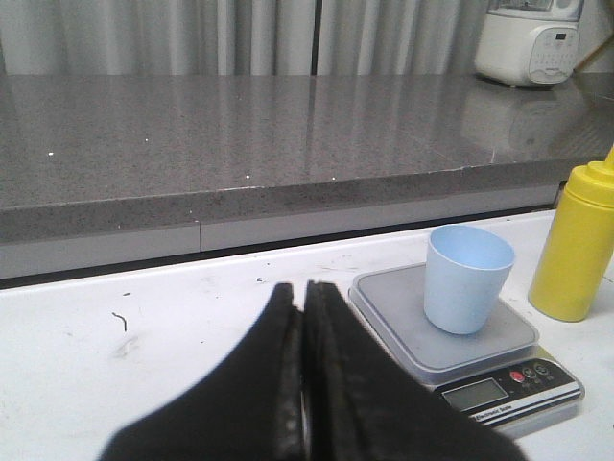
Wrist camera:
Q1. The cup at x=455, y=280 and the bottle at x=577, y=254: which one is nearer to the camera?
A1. cup

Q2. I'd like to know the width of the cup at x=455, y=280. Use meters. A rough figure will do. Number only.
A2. 0.07

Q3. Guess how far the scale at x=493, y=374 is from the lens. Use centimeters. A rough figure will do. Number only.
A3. 42

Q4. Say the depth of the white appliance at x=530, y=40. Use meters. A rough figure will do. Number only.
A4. 1.13

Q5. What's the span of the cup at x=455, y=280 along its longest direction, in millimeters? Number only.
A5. 101

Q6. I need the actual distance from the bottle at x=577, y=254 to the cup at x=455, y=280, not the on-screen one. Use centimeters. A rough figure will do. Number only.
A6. 18

